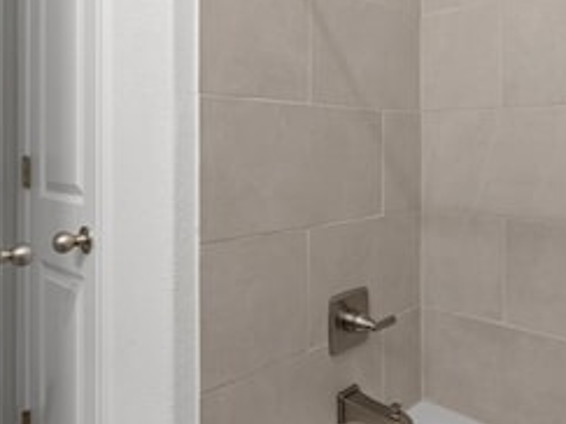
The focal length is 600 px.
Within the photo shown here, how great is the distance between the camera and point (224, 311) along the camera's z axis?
1.12 meters

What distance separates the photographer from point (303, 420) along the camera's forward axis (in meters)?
1.28

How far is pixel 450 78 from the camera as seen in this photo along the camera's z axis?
1435 mm

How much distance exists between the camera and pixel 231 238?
44.0 inches

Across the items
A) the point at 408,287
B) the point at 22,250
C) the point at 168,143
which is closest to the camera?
the point at 168,143

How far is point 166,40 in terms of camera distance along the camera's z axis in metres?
1.06

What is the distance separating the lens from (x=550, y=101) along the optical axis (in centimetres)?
125

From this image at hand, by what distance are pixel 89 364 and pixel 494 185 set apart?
1018 millimetres

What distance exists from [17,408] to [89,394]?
1.87 ft

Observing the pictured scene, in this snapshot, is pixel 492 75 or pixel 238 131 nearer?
pixel 238 131

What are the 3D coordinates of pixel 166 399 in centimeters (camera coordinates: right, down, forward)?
(-20, 33, 111)

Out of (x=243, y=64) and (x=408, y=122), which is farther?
(x=408, y=122)

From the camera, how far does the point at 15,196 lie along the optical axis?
1.80 m

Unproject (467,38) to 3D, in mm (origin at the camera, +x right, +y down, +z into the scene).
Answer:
(453, -424, 1389)

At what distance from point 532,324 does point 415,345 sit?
331 millimetres

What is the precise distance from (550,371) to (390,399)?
0.40m

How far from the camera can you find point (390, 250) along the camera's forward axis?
1.46m

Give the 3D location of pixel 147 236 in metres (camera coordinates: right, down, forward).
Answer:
(-0.24, 0.04, 1.15)

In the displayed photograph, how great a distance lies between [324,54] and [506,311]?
730 mm

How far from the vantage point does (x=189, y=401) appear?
1.11 m

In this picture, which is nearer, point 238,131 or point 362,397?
point 238,131

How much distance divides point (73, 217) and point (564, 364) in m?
1.16

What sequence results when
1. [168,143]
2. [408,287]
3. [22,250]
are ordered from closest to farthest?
[168,143]
[22,250]
[408,287]
